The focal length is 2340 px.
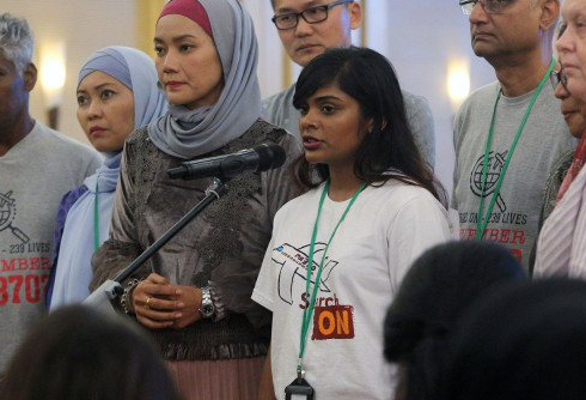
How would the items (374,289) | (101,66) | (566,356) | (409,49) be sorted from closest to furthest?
(566,356), (374,289), (101,66), (409,49)

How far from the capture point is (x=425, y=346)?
312 cm

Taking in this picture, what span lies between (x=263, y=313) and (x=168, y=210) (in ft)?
1.35

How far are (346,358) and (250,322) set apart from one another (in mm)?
730

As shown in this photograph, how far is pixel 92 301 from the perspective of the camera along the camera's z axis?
5.21m

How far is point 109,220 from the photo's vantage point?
6.99 m

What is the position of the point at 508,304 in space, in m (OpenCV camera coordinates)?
(0.22, 0.11, 2.40)

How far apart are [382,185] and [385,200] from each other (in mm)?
127

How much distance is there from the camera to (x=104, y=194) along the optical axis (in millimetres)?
7099

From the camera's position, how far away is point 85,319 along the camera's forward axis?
9.44 feet

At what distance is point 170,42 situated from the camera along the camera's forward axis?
6377 mm

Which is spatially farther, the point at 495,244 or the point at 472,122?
the point at 472,122

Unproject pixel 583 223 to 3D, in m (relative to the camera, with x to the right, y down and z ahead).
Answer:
(0.55, 0.04, 4.47)

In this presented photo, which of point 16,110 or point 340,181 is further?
point 16,110

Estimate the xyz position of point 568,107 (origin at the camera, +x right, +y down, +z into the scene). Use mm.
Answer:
(678, -228, 5746)

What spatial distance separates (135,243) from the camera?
20.6 ft

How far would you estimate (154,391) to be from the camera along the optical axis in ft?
9.31

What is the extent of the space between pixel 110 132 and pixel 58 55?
18.8 feet

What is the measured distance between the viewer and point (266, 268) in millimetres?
5746

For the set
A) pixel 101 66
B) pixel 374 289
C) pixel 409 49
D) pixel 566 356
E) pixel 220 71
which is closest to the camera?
pixel 566 356

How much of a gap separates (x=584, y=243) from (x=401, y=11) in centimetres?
1048

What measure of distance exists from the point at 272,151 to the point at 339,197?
21 cm

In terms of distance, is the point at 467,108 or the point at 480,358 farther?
the point at 467,108
